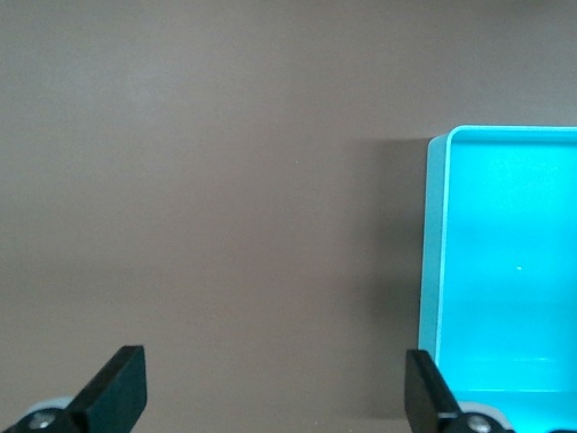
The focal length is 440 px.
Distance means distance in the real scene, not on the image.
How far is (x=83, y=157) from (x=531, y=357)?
576 millimetres

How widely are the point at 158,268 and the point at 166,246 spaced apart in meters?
0.028

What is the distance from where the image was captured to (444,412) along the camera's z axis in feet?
0.370

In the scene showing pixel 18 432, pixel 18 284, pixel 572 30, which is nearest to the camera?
pixel 18 432

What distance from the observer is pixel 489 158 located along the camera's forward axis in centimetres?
48.8

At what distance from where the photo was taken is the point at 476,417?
4.17 inches

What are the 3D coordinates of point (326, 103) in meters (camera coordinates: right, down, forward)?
(0.043, -0.126, 0.488)

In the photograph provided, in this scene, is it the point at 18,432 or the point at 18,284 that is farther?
the point at 18,284

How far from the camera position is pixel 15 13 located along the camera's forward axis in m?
0.489

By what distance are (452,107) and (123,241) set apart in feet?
1.334

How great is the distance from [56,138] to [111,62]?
10.7cm

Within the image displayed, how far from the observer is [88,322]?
1.783ft

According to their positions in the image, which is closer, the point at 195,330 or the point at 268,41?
the point at 268,41

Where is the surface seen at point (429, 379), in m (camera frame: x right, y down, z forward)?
(0.040, 0.046, 0.125)

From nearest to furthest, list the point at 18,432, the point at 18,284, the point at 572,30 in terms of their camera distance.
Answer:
the point at 18,432 < the point at 572,30 < the point at 18,284

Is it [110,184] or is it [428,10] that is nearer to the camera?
[428,10]

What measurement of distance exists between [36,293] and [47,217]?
9.5 centimetres

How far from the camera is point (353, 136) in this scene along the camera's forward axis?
49.2cm

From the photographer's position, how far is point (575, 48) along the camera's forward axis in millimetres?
464

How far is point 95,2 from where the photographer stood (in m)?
0.483

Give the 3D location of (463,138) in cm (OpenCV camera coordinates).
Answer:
(19.2, -8.6, 47.4)

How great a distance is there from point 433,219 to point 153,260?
31.9 centimetres

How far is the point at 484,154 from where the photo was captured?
488 mm
